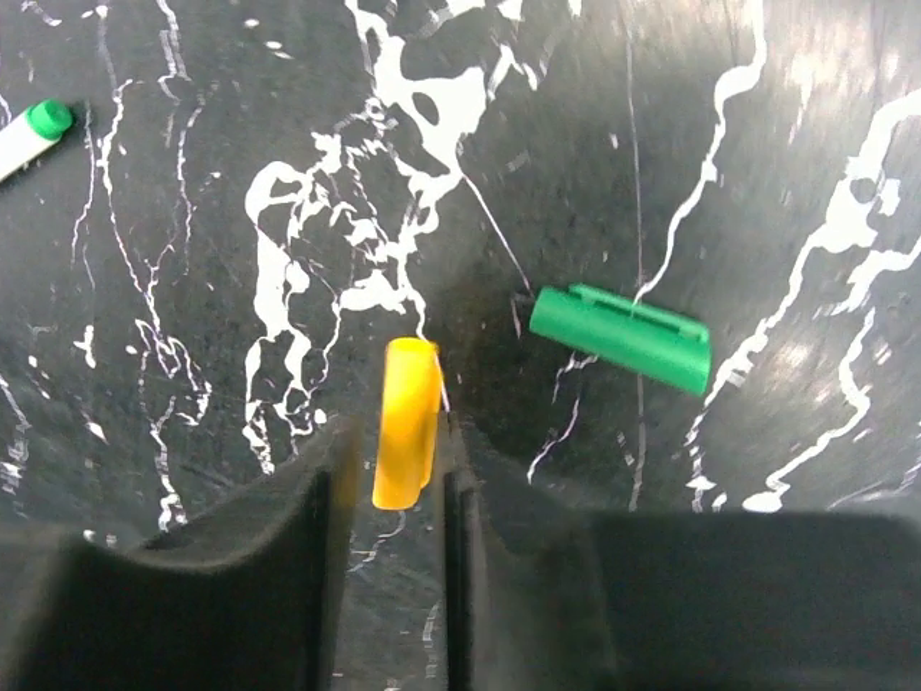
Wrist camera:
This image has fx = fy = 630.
To guard the yellow cap near [410, 363] against a sideways collision with the green cap near [639, 337], on which side of the yellow cap near [410, 363] should a bumper go, left or right?
[A] left
[B] right
Answer: B
If a tool must reach the green cap near [639, 337] from the side not facing the yellow cap near [410, 363], is that right or left, from the camera's view?
[A] left
[B] right
Answer: B
